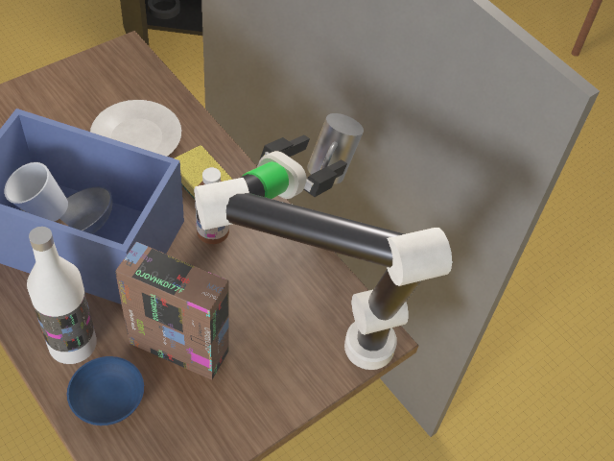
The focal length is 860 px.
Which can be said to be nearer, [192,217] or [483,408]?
[192,217]

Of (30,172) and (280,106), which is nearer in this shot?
(30,172)

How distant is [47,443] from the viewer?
1.98m

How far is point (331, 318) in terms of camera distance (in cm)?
149.2

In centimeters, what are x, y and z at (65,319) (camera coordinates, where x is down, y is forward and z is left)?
(13.2, 130.1, 35.8)

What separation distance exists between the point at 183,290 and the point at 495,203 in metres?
0.53

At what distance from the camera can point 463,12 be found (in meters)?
1.26

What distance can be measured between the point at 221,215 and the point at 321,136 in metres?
0.32

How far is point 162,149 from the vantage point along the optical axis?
1.68m

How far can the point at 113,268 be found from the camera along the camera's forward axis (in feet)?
4.57

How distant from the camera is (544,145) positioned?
1.25 metres

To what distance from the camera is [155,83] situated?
5.888ft

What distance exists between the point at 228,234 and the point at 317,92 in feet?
1.17

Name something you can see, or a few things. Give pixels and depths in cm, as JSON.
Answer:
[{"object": "plate", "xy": [140, 126], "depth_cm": 171.6}, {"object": "bowl", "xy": [88, 208], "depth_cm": 156.3}, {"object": "mug", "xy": [336, 143], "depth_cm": 146.4}]

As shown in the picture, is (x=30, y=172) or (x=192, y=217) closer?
(x=30, y=172)

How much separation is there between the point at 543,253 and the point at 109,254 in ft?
4.64

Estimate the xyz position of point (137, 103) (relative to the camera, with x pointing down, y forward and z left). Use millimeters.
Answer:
(-253, 1735, 336)

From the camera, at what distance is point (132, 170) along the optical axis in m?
1.50
